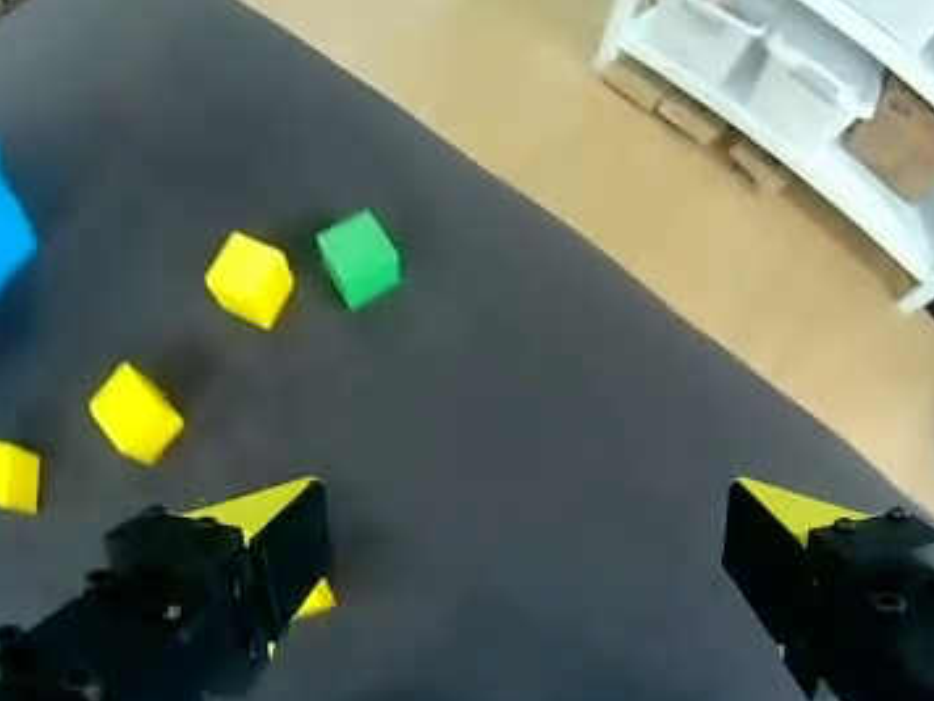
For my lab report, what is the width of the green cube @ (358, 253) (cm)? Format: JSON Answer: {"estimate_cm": 3.4}
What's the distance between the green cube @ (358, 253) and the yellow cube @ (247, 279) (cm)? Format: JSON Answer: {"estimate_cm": 5.5}
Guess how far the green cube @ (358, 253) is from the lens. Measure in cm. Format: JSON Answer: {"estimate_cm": 25.2}
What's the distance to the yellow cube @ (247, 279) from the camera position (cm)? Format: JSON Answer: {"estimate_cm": 23.4}
